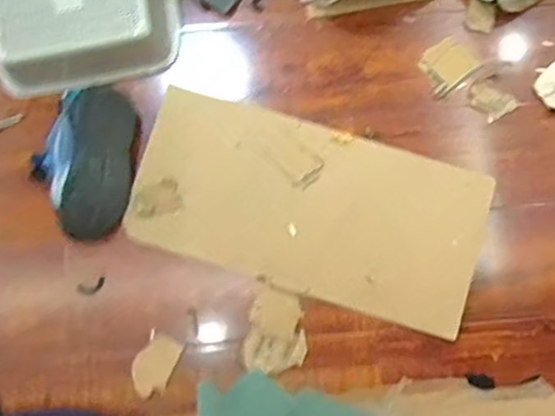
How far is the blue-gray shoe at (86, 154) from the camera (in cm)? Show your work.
Edges: (98, 86), (80, 241)
True span across the line of sight ≈ 20.6 cm
Apparent span = √((98 - 80)² + (241 - 86)²) = 156 px
Focal length ≈ 640 px
Depth = focal length × true span / apparent span = 640 × 20.6 / 156 = 84.5 cm
